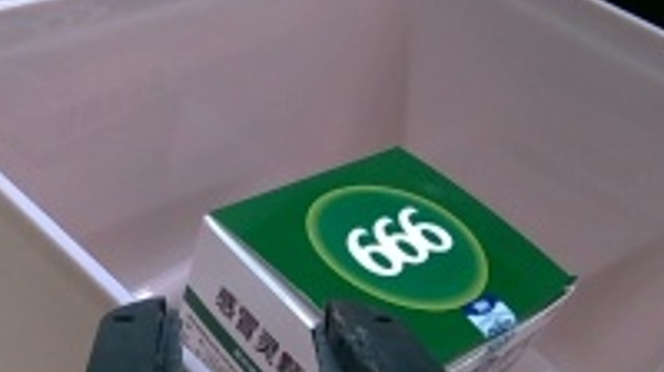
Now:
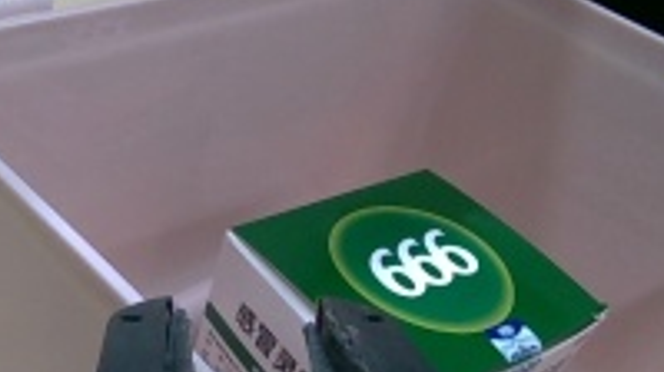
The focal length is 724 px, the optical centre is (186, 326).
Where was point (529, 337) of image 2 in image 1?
[504, 311]
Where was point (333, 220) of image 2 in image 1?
[310, 201]
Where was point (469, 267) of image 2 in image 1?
[444, 244]
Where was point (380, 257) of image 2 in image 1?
[356, 237]
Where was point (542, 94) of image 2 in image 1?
[515, 71]
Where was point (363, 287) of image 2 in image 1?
[342, 268]
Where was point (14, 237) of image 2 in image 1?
[1, 222]
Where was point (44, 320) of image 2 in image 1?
[33, 304]
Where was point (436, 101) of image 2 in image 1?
[411, 79]
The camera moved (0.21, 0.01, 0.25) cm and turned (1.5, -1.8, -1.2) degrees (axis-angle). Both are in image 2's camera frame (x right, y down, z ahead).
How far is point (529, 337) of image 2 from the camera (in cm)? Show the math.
Match in image 1: (504, 311)
Lens distortion: small
Corrected for the turn = (504, 311) rotated by (-1.5, 1.8, 1.2) degrees = (532, 337)
Shift in x = 532 - 529 = 3 px, too small to triangulate
Depth by eye ≈ 19.4 cm
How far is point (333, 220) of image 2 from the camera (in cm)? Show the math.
Match in image 1: (310, 201)
Lens distortion: small
Corrected for the turn = (310, 201) rotated by (-1.5, 1.8, 1.2) degrees = (335, 223)
Shift in y = 223 - 220 = 3 px, too small to triangulate
Depth by eye ≈ 21.6 cm
